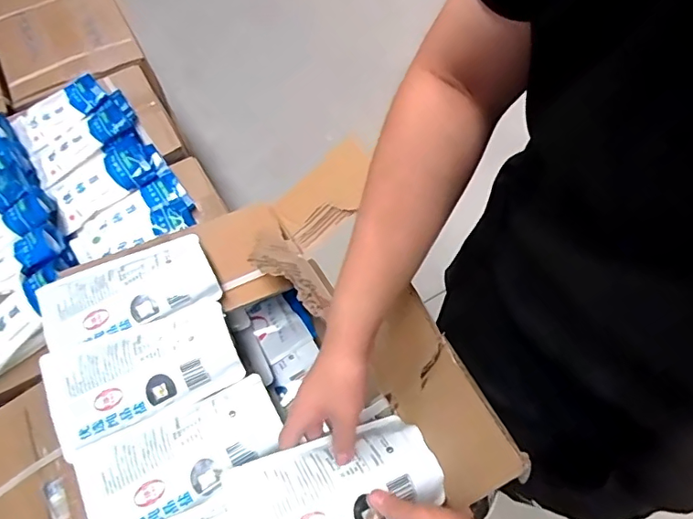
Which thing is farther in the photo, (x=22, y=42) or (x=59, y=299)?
(x=22, y=42)

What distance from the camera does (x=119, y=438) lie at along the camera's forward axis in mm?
530

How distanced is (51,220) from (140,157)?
18.3cm

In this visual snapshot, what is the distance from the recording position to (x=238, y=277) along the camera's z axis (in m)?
0.656

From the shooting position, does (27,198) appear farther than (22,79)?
No

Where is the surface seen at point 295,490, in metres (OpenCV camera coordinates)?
(-0.047, 0.215, 0.479)

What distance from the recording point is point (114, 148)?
3.119ft

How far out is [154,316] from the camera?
23.40 inches

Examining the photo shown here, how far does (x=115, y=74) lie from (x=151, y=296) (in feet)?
2.412

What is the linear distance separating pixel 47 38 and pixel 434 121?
1.185m

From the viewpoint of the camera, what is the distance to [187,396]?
553mm

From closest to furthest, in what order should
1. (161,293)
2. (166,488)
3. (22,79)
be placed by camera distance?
(166,488) < (161,293) < (22,79)

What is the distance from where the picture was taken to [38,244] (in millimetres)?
827

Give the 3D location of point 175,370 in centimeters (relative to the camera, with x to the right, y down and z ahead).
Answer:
(-18.4, 11.9, 55.3)

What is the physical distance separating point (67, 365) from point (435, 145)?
1.502 feet

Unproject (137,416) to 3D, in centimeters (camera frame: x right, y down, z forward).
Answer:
(-22.0, 16.5, 54.1)

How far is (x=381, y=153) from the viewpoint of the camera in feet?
1.347

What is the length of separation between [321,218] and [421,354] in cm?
26.5

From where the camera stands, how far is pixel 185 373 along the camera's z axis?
55.2 cm

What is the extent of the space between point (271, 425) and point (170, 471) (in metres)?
0.105

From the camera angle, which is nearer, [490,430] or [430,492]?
[490,430]

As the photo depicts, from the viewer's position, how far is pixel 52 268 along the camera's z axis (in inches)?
32.14

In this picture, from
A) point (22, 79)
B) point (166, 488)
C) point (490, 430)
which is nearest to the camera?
point (490, 430)
